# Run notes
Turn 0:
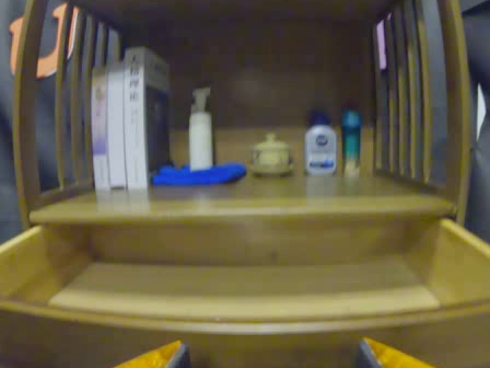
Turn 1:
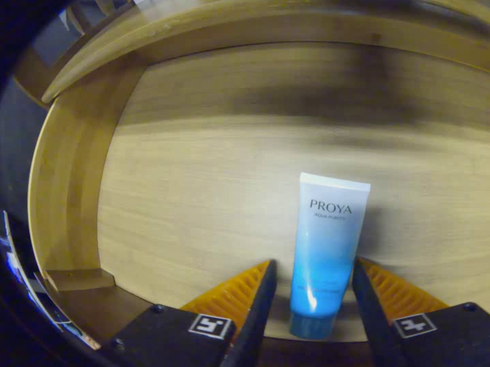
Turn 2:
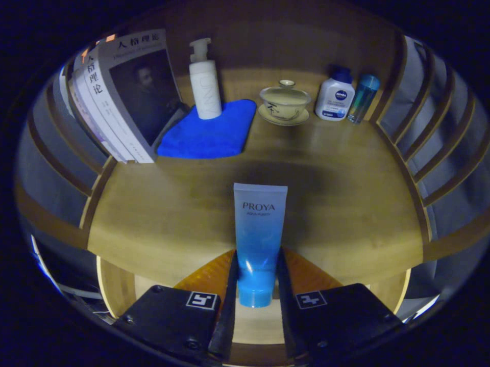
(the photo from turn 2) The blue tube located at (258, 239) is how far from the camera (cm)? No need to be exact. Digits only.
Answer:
11
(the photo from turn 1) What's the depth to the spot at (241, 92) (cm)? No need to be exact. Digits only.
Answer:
19
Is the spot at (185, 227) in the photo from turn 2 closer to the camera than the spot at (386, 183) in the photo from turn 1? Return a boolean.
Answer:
false
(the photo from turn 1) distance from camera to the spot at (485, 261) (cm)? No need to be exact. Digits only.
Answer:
9
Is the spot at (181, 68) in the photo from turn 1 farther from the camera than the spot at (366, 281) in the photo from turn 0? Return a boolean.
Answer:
false
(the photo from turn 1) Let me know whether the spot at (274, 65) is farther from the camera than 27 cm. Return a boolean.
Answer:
false
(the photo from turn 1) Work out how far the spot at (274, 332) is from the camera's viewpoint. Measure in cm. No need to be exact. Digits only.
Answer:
14
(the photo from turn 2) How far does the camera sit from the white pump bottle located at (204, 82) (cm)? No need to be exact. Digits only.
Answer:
20
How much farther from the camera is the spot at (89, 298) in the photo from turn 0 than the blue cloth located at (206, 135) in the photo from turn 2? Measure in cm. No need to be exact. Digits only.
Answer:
17
